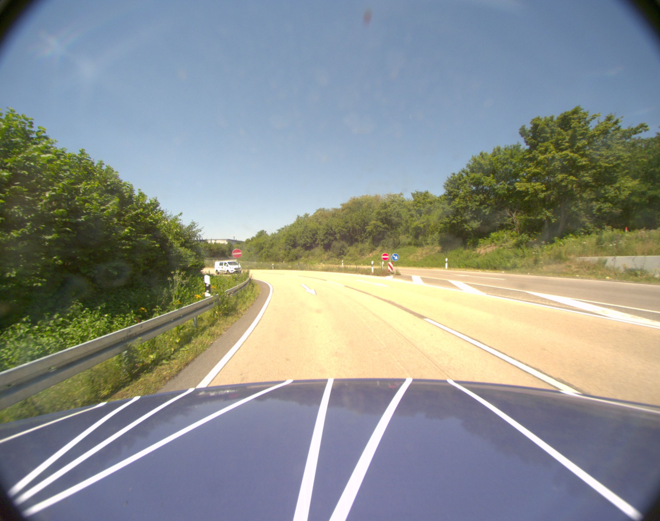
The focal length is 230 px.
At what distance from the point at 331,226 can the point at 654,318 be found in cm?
5564

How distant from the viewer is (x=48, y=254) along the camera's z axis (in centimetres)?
517

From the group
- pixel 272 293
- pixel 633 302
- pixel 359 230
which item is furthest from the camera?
pixel 359 230

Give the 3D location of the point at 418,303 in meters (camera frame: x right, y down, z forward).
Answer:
(3.07, 1.40, 8.12)

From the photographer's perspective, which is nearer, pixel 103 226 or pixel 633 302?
pixel 103 226

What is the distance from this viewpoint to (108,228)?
21.3 ft

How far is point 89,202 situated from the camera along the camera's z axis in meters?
6.14

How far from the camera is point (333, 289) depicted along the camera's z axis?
12.7 metres

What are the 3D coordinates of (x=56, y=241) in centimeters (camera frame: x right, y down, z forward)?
(-606, -47, 512)

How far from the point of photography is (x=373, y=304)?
27.0 feet

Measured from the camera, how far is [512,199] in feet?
84.9

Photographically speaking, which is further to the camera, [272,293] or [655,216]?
[655,216]

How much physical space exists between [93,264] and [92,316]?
4.67ft

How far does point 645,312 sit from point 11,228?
14.5 m

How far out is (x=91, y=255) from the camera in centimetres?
609

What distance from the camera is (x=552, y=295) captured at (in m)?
8.24

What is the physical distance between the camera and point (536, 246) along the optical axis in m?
20.9

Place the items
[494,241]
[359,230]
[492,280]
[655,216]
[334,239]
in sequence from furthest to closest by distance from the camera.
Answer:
[334,239] > [359,230] > [655,216] > [494,241] > [492,280]

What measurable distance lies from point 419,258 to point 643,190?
78.0 ft

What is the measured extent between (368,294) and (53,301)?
9.89 meters

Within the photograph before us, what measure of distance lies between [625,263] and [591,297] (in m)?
7.16

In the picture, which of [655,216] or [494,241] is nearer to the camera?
[494,241]

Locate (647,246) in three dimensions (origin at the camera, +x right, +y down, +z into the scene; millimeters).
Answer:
(15104, -805, 11060)
